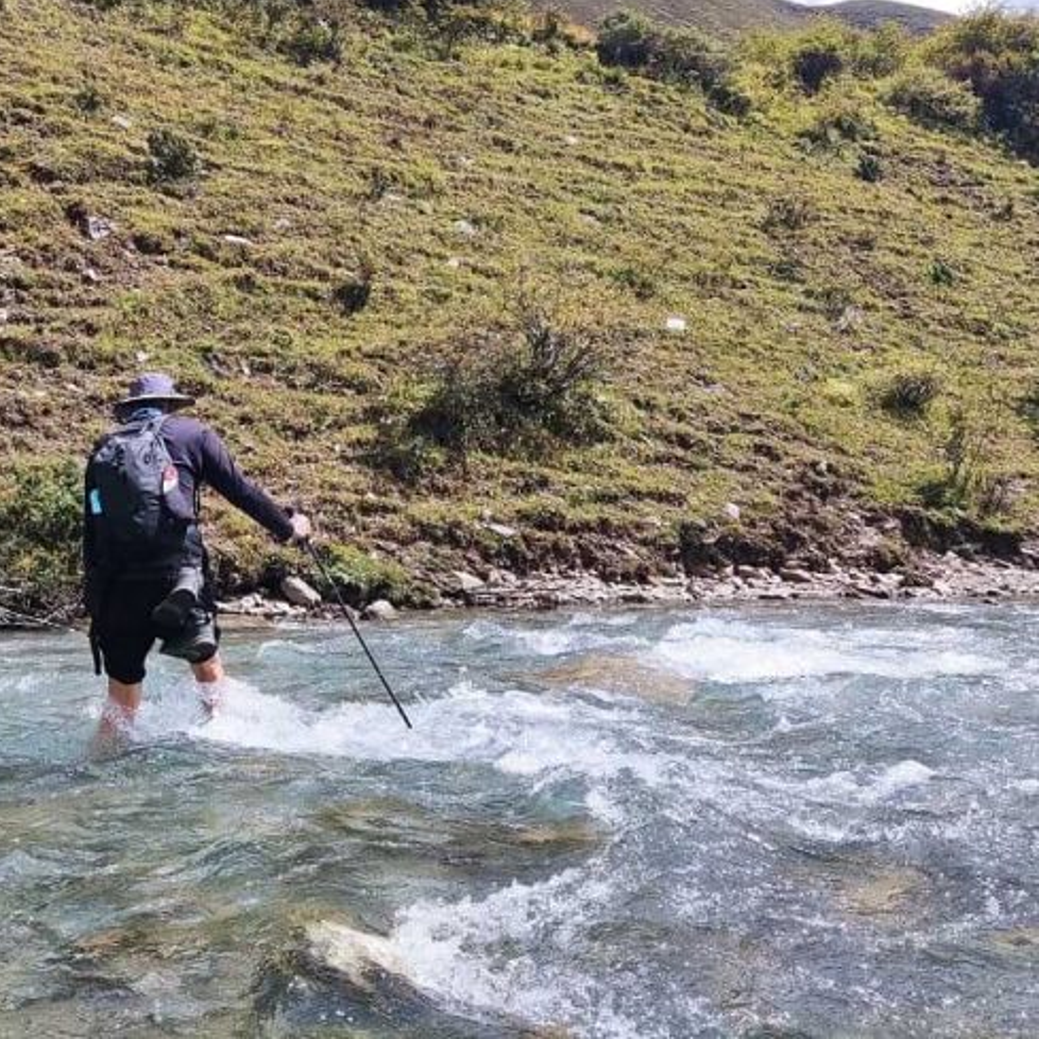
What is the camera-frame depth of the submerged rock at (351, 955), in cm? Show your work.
Opposite edges: (305, 943), (406, 974)
True size across the view ~ 37.6 cm
Size in the image = sqrt((406 - 305)**2 + (974 - 943)**2) = 106 px
Focal length ~ 1180 px
Depth = focal length * true size / size in the image = 1180 * 37.6 / 106 = 418.6 cm
